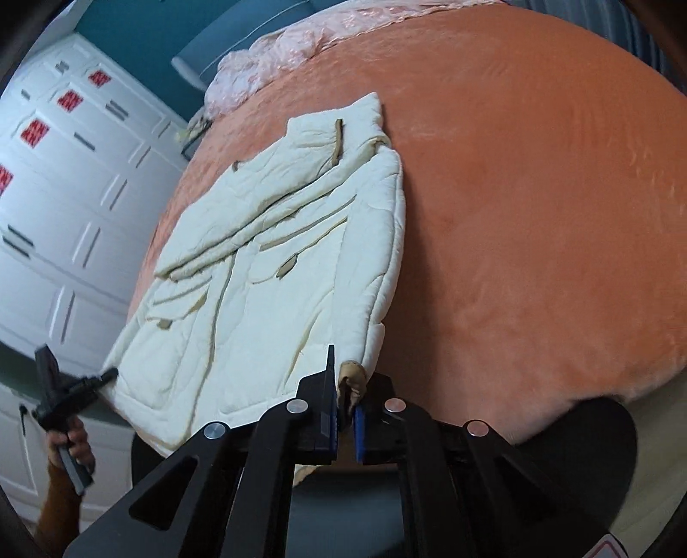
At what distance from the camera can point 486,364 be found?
17.1 centimetres

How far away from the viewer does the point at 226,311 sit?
0.287 meters

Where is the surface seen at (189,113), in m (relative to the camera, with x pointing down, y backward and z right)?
(-1.439, -1.563, -1.274)

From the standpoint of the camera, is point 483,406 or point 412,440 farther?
point 483,406

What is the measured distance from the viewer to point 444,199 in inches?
9.99

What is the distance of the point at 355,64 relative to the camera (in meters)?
0.587

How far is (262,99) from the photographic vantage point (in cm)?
88.0

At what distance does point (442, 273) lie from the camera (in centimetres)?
22.4

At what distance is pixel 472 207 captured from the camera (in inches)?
9.17

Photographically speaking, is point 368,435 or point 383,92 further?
point 383,92

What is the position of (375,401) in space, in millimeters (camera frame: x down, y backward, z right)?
(39, -87, 11)

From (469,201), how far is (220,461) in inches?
10.86

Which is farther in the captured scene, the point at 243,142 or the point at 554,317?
the point at 243,142

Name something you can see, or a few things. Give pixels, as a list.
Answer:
- pink crumpled blanket [284, 47]

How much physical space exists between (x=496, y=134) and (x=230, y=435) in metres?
0.372

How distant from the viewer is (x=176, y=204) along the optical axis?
0.769 metres

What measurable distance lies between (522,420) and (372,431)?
14.2cm

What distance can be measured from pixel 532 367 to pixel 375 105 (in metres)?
0.410
